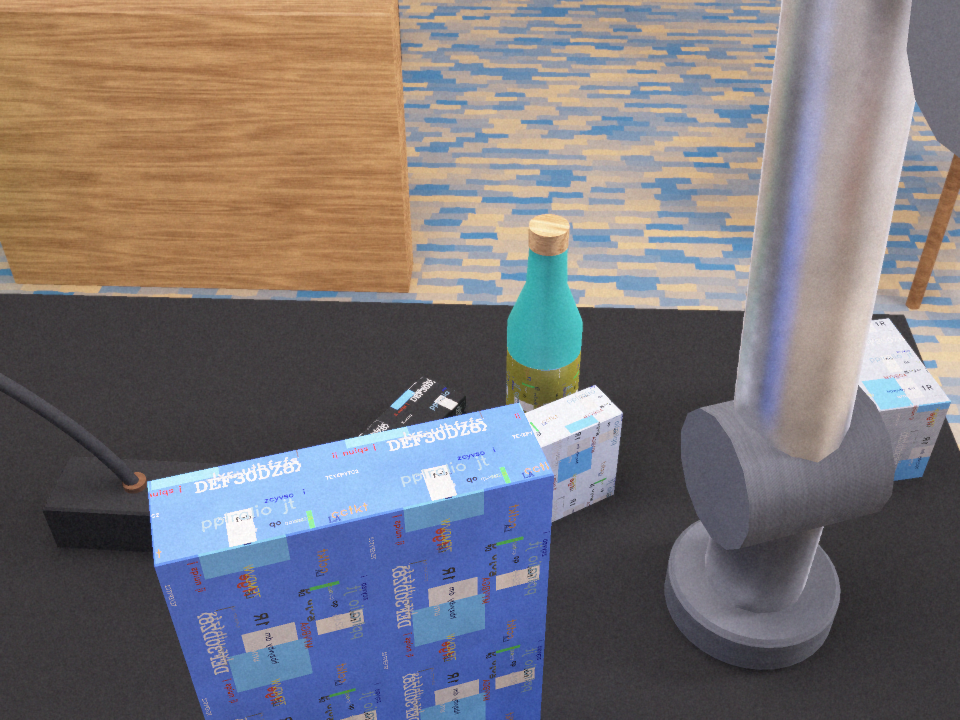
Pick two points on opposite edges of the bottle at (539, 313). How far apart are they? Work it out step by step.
True span ≈ 5.3 cm
Opposite edges: (511, 313), (579, 314)
Span in pixels = √((579 - 511)² + (314 - 313)²) = 68 px
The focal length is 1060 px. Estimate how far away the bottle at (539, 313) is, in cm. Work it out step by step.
Depth = focal length · true span / span in pixels = 1060 · 5.3 / 68 = 82.6 cm
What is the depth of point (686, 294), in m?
2.165
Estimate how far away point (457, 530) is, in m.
0.509
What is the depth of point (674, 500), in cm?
88.4
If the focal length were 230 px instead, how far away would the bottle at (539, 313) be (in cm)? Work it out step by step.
Depth = focal length · true span / span in pixels = 230 · 5.3 / 68 = 17.9 cm
